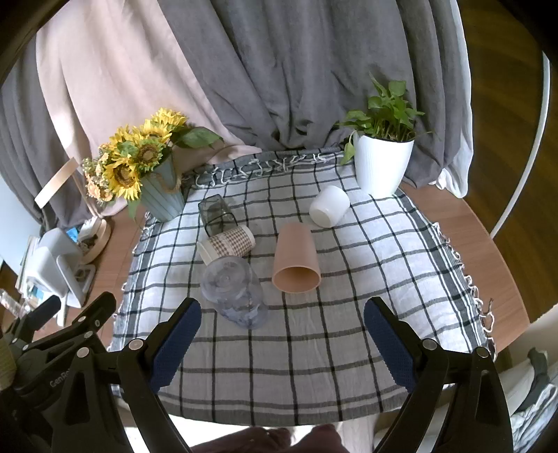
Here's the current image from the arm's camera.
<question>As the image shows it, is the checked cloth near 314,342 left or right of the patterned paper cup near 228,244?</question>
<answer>right</answer>
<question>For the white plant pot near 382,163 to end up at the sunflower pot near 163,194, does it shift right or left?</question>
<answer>left</answer>
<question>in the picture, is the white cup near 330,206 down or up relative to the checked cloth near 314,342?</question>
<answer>up</answer>
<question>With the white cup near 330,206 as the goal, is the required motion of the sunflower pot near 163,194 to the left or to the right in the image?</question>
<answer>right</answer>
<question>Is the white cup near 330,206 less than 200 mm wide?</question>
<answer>yes</answer>
